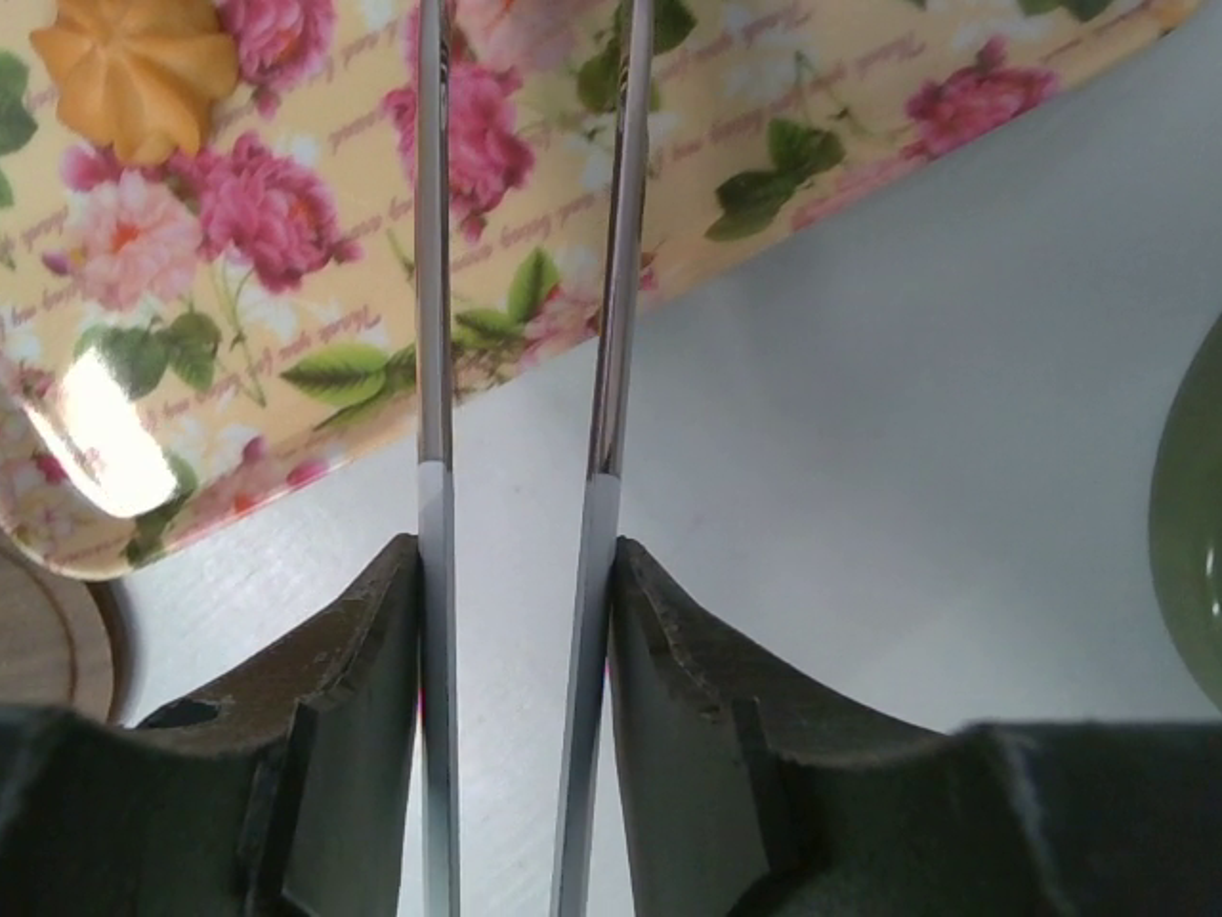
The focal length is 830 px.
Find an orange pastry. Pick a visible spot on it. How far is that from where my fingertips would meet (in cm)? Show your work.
Where the fingertips would meet: pixel (519, 552), depth ≈ 14.9 cm
Orange pastry: pixel (142, 62), depth ≈ 17.2 cm
Ahead = object depth - fingertip depth = 17.2 - 14.9 = 2.3 cm
Right of the fingertips ≈ -8.0 cm
Down from the fingertips ≈ -10.1 cm
Distance = √(ahead² + right² + down²) = √(2.3² + (-8.0)² + (-10.1)²) = 13.1 cm
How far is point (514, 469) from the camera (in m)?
0.203
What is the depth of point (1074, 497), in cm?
20.0
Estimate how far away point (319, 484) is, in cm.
20.5
